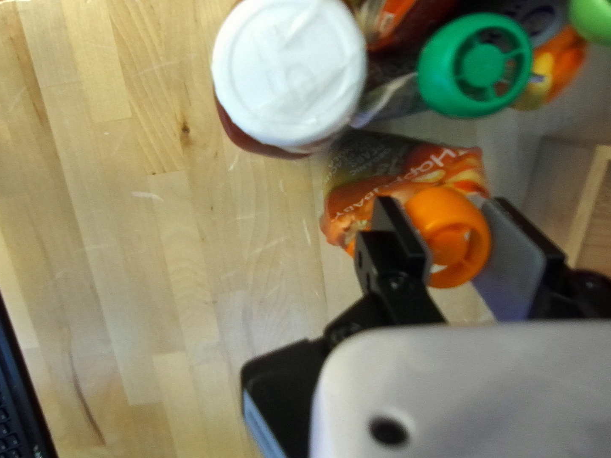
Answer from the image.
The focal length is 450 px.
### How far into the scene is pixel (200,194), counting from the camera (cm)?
It's about 31 cm away.

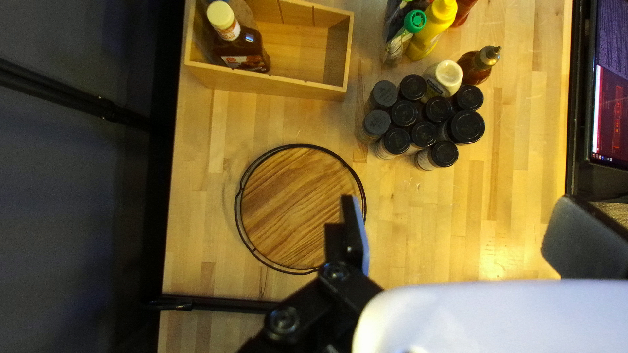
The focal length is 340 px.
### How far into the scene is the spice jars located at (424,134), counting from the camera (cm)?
It's about 56 cm away.

